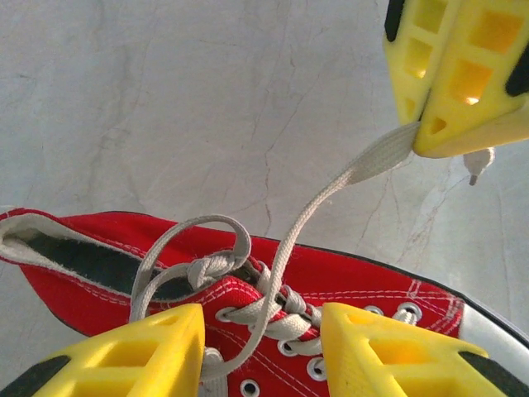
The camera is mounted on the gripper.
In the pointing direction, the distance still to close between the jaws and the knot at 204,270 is 24 mm.
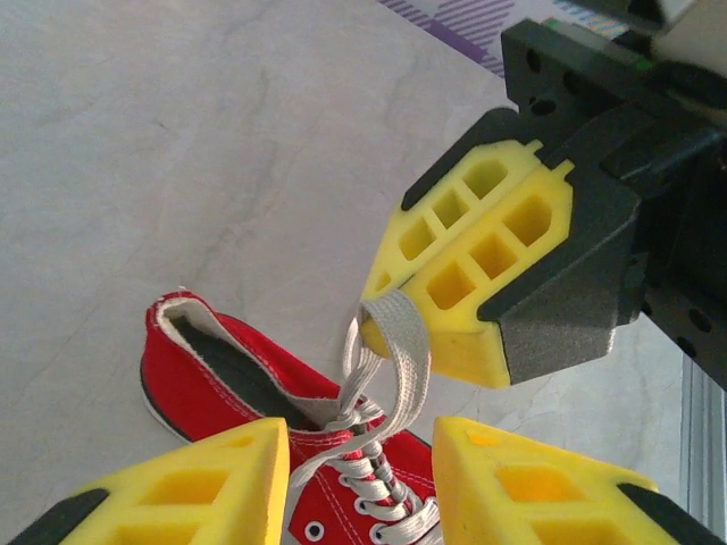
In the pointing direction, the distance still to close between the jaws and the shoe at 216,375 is 89 mm.
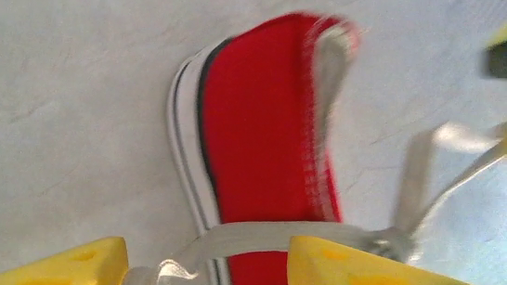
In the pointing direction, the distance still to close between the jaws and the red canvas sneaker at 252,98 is 52 mm.
